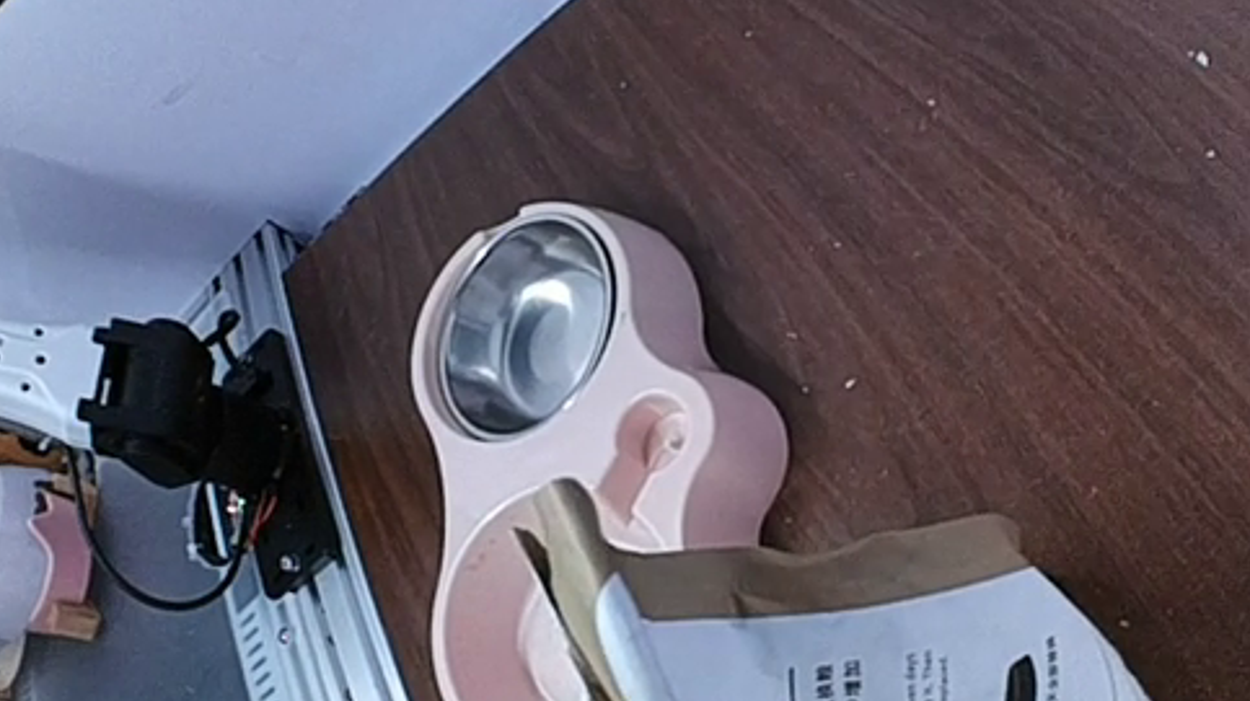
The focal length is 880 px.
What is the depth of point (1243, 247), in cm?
32.1
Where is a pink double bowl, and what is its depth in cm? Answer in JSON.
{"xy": [604, 420], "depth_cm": 38.3}
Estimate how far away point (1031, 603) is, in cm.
15.6
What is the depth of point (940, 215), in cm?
39.9
